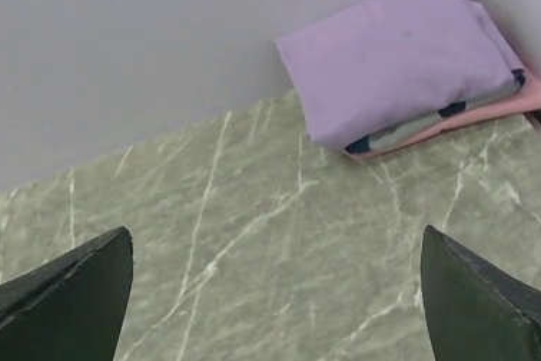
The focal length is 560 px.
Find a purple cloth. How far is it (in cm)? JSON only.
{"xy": [411, 52], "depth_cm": 62.7}
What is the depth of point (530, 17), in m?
0.598
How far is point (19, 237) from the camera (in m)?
0.723
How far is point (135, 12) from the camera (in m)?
0.674
